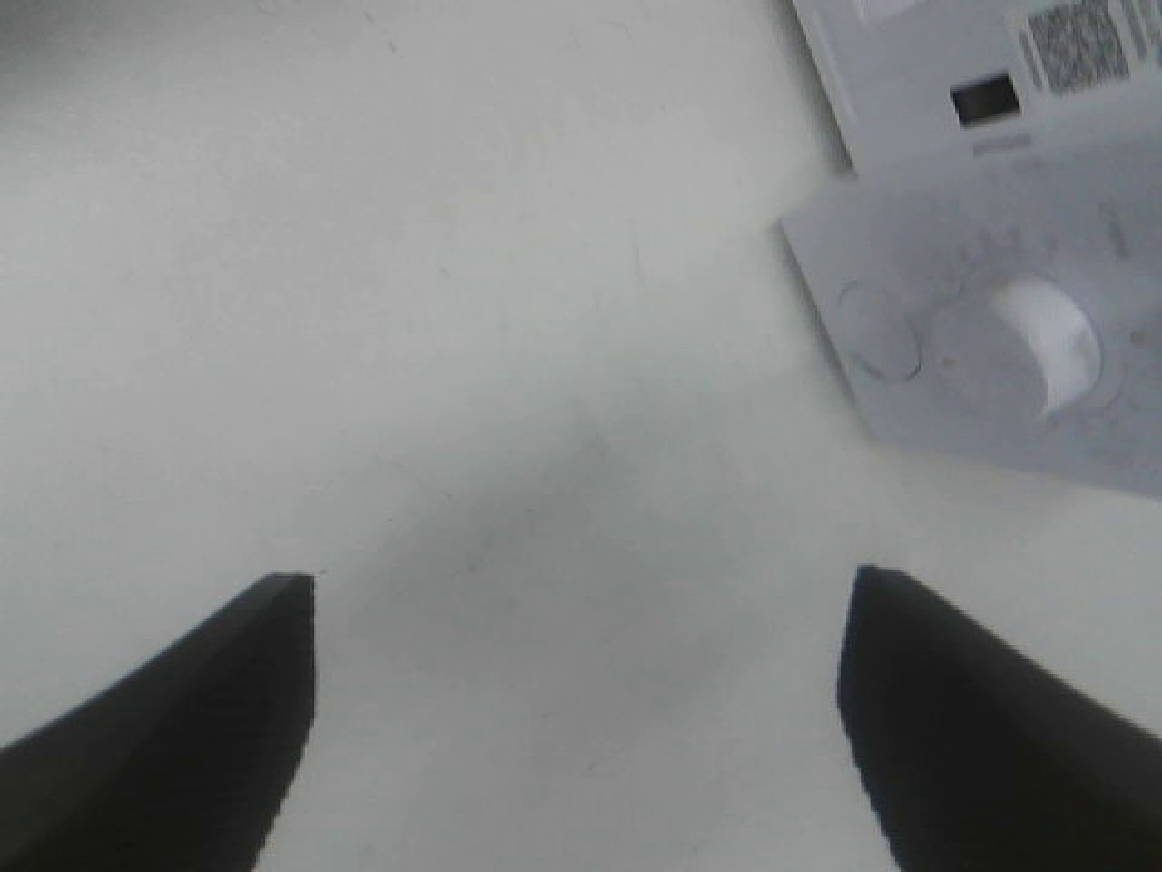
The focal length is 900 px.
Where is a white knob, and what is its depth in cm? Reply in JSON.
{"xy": [1044, 347], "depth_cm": 21.5}
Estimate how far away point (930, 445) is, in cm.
30.3
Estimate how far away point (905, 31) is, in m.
0.252
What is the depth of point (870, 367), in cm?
30.7
